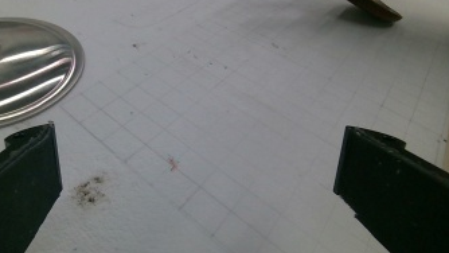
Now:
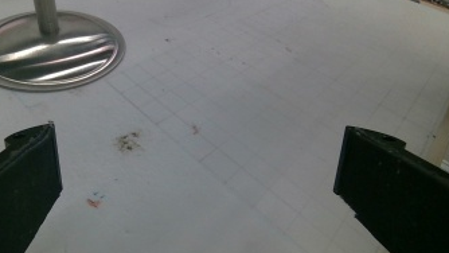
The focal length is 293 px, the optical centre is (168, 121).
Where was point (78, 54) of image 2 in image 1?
[25, 75]
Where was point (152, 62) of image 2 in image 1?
[117, 76]
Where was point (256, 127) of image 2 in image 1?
[245, 151]
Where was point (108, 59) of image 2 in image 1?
[63, 79]
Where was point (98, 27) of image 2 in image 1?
[51, 36]
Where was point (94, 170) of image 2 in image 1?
[46, 238]
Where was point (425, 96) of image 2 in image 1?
[428, 89]
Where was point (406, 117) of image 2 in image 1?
[412, 119]
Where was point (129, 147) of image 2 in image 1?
[91, 199]
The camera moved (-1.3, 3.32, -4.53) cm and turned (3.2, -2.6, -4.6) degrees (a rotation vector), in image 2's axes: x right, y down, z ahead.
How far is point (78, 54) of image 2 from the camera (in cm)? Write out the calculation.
Same point in image 1: (25, 75)
Lens distortion: small
Without the rotation = (25, 75) rotated by (-3.2, 2.6, 4.6) degrees = (46, 82)
Shift in x = 46 - 78 = -32 px
Pixels from centre = 46 - 168 = -122 px
Depth = (focal length * move right - pixels from centre * move ahead) / shift = (293 * (-1.3) - (-122) * (-4.53)) / (-32) = (-380.9 - 552.66) / (-32) = -933.56 / (-32) = 29.2 cm
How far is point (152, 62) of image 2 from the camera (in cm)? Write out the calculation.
Same point in image 1: (117, 76)
Lens distortion: small
Without the rotation = (117, 76) rotated by (-3.2, 2.6, 4.6) degrees = (134, 89)
Shift in y = 89 - 62 = 27 px
Pixels from centre = 89 - 121 = -32 px
Depth = (focal length * move down - pixels from centre * move ahead) / shift = (293 * 3.32 - (-32) * (-4.53)) / 27 = (972.76 - 144.96) / 27 = 827.8 / 27 = 30.7 cm
